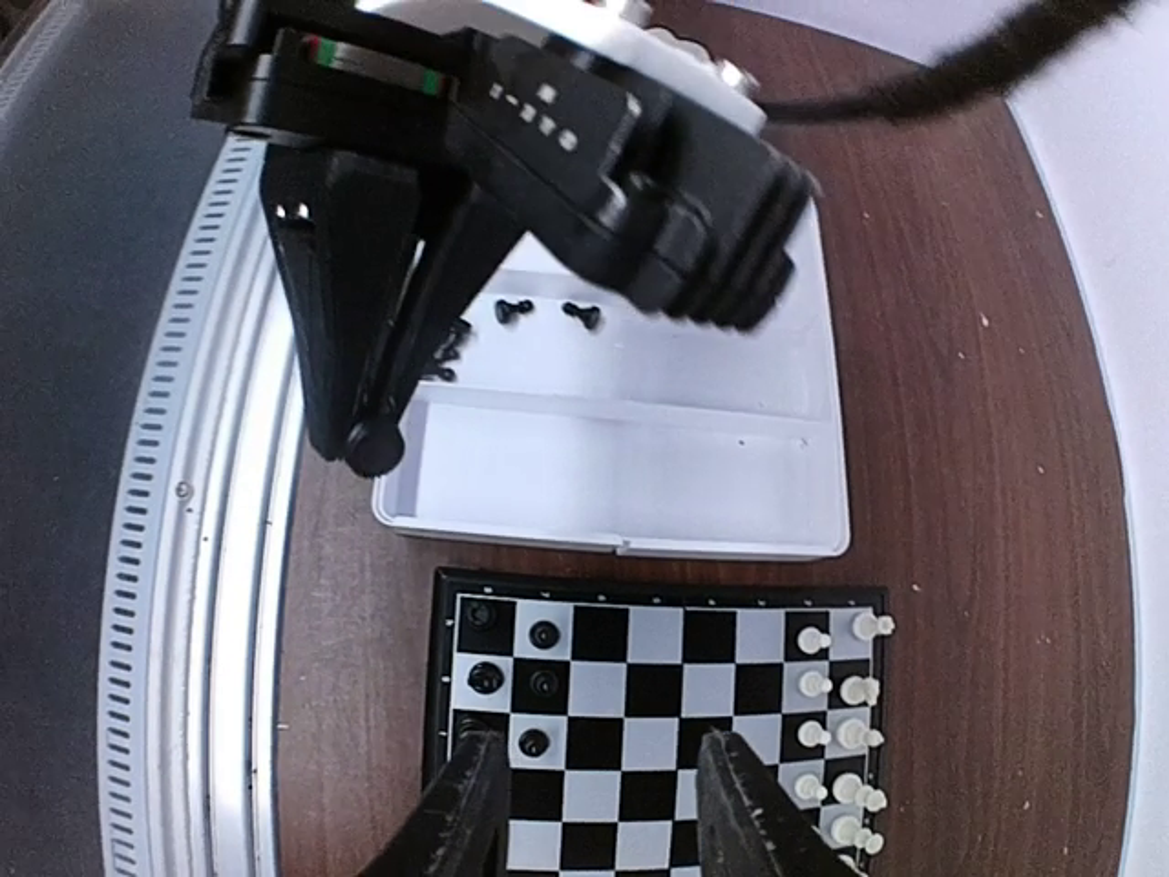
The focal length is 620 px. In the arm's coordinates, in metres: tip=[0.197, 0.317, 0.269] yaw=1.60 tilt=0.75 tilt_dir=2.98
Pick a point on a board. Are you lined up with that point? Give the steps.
Board: at (676, 640)
Where the gripper would land if lowered vertically: (526, 675)
Offset right in the picture ≈ 0.085 m
Offset up in the picture ≈ 0.019 m
Picture right, in the arm's axes = (cos(yaw), sin(yaw)) = (cos(1.60), sin(1.60)) = (-0.029, 1.000)
Picture up, in the arm's axes = (-sin(yaw), cos(yaw)) = (-1.000, -0.029)
Move = offset right × picture right + offset up × picture up = 0.085 × (-0.029, 1.000) + 0.019 × (-1.000, -0.029) = (-0.021, 0.084) m
Goal = tip + move = (0.197, 0.317) + (-0.021, 0.084) = (0.176, 0.401) m
Length of the move = √((-0.021)² + 0.084²) = 0.087 m
Lined up (within 0.02 m)? 0.087 ≥ 0.02, so no
